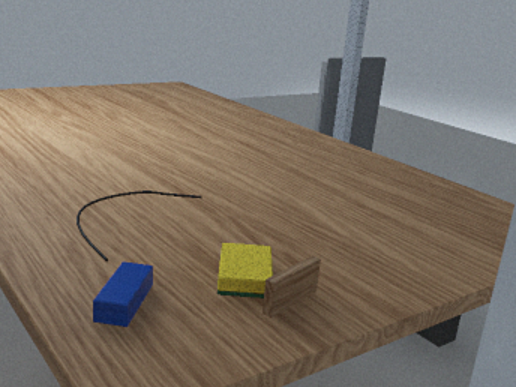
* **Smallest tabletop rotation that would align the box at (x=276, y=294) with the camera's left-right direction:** 51°
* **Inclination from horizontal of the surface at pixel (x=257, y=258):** 0°
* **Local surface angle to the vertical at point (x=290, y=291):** 0°
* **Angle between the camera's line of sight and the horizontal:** 20°
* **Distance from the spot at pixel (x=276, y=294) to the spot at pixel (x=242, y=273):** 0.07 m
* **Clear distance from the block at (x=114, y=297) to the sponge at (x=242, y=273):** 0.09 m
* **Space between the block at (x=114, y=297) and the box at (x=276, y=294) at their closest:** 0.15 m
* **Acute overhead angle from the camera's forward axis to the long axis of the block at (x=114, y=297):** 5°
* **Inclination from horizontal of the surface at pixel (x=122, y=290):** 0°
